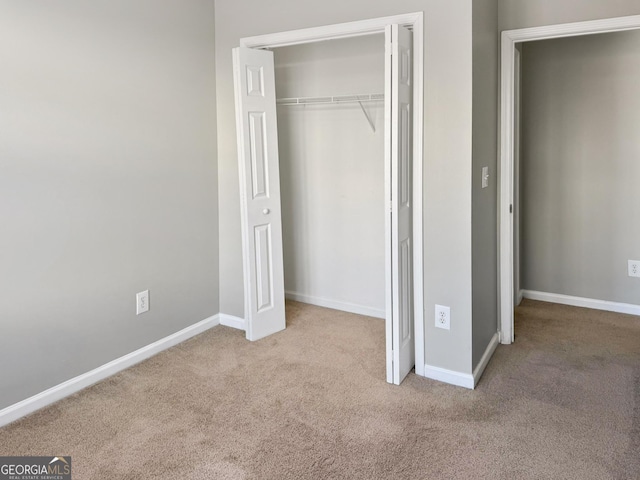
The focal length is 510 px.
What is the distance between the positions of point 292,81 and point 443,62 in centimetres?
169

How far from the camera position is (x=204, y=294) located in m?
3.57

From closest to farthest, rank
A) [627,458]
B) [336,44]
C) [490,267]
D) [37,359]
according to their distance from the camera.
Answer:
[627,458]
[37,359]
[490,267]
[336,44]

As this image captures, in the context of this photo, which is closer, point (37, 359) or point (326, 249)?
point (37, 359)

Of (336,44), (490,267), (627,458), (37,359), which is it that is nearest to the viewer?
(627,458)

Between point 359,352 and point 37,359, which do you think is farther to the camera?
point 359,352

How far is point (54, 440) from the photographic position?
226 cm

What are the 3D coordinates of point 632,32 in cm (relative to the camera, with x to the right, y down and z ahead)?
(221, -147, 361)

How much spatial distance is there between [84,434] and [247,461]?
0.80 m

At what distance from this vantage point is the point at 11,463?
2.11 meters

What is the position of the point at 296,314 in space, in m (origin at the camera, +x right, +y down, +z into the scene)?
(-0.18, 0.58, 3.96)

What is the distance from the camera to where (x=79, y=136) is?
2.62m

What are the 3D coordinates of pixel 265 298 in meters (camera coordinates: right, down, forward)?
(-0.37, 0.40, 3.47)

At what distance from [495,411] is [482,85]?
168 centimetres

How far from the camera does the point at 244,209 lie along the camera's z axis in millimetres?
3291

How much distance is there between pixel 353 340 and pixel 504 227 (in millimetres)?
1217

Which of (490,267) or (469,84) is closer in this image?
(469,84)

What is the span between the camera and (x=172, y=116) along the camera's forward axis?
3.17m

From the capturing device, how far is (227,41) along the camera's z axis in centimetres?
342

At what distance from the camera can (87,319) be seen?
8.99ft

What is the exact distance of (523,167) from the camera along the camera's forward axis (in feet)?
13.6

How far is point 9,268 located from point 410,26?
232 centimetres

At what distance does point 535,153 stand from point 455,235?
186 cm
